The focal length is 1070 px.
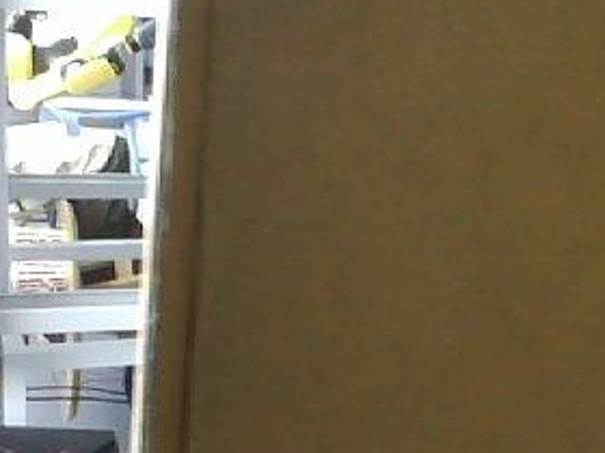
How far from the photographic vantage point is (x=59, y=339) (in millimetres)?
2063

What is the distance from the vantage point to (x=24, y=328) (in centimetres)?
189.4

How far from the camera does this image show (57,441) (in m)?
1.763

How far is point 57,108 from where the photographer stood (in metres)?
3.530

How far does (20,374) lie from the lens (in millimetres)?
1991

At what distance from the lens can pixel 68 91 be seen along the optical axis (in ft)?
11.040

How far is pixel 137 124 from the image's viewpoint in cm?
359.9

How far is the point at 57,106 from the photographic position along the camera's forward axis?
3534 millimetres
